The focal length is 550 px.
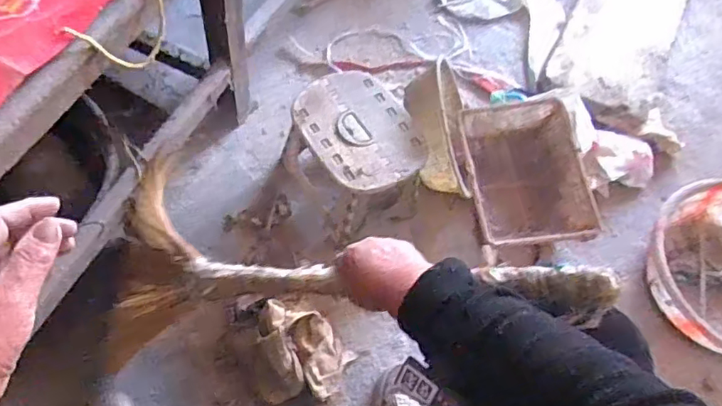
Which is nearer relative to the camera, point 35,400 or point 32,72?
point 32,72

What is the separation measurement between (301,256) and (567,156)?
62.6 centimetres

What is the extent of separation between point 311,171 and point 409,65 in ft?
1.64

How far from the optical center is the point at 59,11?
0.66 meters

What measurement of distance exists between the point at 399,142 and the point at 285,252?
1.039 ft

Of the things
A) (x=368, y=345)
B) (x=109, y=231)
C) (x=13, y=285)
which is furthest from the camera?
(x=368, y=345)

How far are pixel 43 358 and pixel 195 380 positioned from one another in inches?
9.76

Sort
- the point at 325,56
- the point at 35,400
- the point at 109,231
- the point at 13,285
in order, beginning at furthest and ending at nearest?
the point at 325,56 > the point at 109,231 > the point at 35,400 > the point at 13,285

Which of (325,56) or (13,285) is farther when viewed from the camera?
(325,56)

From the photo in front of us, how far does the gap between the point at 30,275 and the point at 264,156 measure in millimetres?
900

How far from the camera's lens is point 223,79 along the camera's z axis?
1.07 meters

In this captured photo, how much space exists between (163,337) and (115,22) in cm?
51.7

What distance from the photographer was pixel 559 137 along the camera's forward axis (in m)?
1.28

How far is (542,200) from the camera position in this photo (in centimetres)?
124.6

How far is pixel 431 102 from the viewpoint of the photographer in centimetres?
106.0

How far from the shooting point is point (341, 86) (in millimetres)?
1080

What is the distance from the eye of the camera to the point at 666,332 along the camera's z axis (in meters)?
1.18

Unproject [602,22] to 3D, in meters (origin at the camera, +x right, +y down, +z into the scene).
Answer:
(0.669, -0.502, 1.672)

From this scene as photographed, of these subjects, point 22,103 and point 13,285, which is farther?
point 22,103

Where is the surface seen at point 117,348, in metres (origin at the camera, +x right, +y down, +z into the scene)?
(-0.408, 0.241, 0.859)

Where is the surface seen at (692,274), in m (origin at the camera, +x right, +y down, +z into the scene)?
(0.681, 0.152, 1.214)

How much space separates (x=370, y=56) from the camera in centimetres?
149.6

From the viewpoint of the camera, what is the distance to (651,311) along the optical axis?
1200 mm
